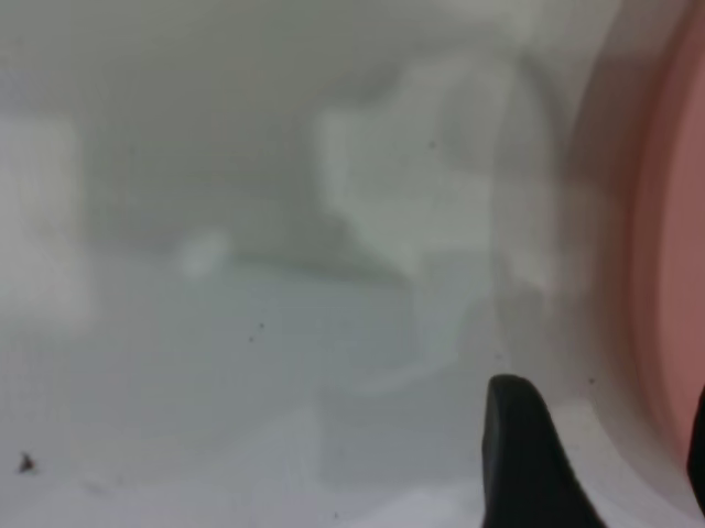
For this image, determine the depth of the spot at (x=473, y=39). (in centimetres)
15.6
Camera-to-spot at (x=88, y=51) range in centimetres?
13.5
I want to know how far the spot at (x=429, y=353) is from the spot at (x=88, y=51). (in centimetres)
10.2
